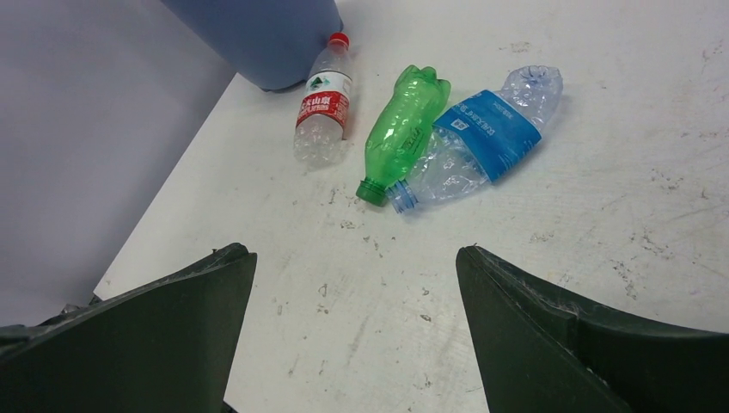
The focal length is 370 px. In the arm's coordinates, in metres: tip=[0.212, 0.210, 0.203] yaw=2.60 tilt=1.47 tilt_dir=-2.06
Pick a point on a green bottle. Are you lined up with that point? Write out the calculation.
Green bottle: at (404, 129)
Where the gripper would land if it went straight down: (482, 352)
Offset right in the picture ≈ -0.031 m
Offset up in the picture ≈ 0.220 m
Picture right, in the arm's axes = (cos(yaw), sin(yaw)) = (cos(2.60), sin(2.60)) = (-0.857, 0.516)
Picture up, in the arm's axes = (-sin(yaw), cos(yaw)) = (-0.516, -0.857)
Move = offset right × picture right + offset up × picture up = -0.031 × (-0.857, 0.516) + 0.220 × (-0.516, -0.857) = (-0.087, -0.205) m
Goal = tip + move = (0.212, 0.210) + (-0.087, -0.205) = (0.125, 0.005) m
Length of the move = √((-0.087)² + (-0.205)²) = 0.223 m
Lined up (within 0.02 m)? 0.223 ≥ 0.02, so no
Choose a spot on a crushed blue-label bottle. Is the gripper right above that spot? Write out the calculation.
Crushed blue-label bottle: at (481, 133)
Where the gripper would land if it went straight down: (482, 352)
Offset right in the picture ≈ 0.043 m
Offset up in the picture ≈ 0.189 m
Picture right, in the arm's axes = (cos(yaw), sin(yaw)) = (cos(2.60), sin(2.60)) = (-0.857, 0.516)
Picture up, in the arm's axes = (-sin(yaw), cos(yaw)) = (-0.516, -0.857)
Move = offset right × picture right + offset up × picture up = 0.043 × (-0.857, 0.516) + 0.189 × (-0.516, -0.857) = (-0.134, -0.140) m
Goal = tip + move = (0.212, 0.210) + (-0.134, -0.140) = (0.078, 0.070) m
Length of the move = √((-0.134)² + (-0.140)²) = 0.194 m
Lined up (within 0.02 m)? 0.194 ≥ 0.02, so no
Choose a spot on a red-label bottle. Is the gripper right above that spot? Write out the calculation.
Red-label bottle: at (322, 107)
Where the gripper would land if it went straight down: (482, 352)
Offset right in the picture ≈ -0.139 m
Offset up in the picture ≈ 0.311 m
Picture right, in the arm's axes = (cos(yaw), sin(yaw)) = (cos(2.60), sin(2.60)) = (-0.857, 0.516)
Picture up, in the arm's axes = (-sin(yaw), cos(yaw)) = (-0.516, -0.857)
Move = offset right × picture right + offset up × picture up = -0.139 × (-0.857, 0.516) + 0.311 × (-0.516, -0.857) = (-0.041, -0.338) m
Goal = tip + move = (0.212, 0.210) + (-0.041, -0.338) = (0.171, -0.128) m
Length of the move = √((-0.041)² + (-0.338)²) = 0.340 m
Lined up (within 0.02 m)? 0.340 ≥ 0.02, so no
